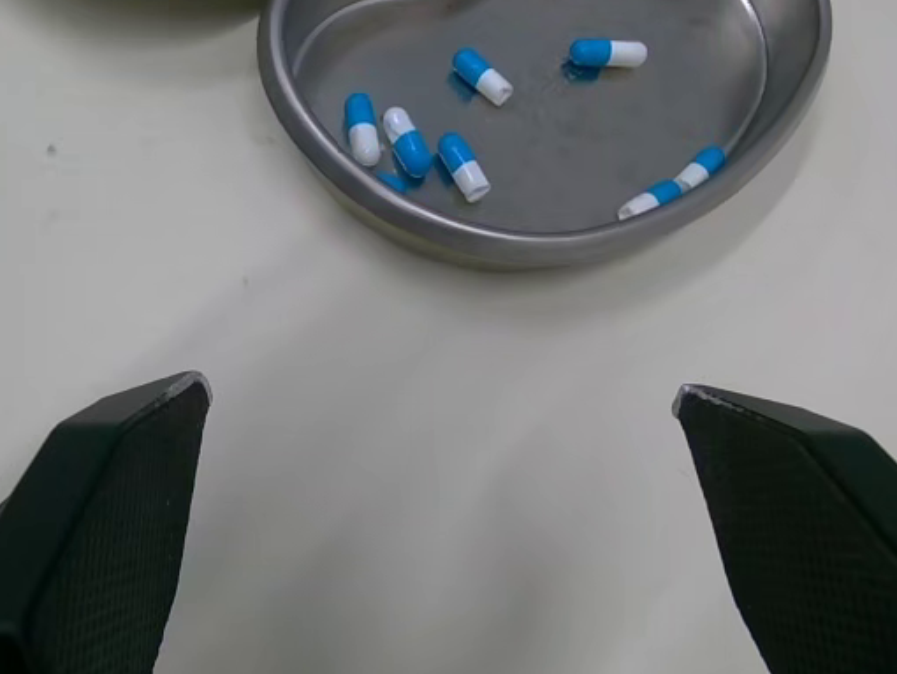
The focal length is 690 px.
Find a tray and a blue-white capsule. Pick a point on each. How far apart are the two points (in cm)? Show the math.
Tray: at (371, 11), depth ≈ 19.0 cm
Blue-white capsule: at (474, 69), depth ≈ 18.9 cm
Difference in the image plane ≈ 3.3 cm
Depth difference = 19.0 - 18.9 = 0.1 cm
Distance = √(difference in the image plane² + depth difference²) = √(3.3² + 0.1²) = 3.3 cm
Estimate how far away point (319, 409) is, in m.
0.151
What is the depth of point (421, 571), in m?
0.141
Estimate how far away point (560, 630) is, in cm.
13.9
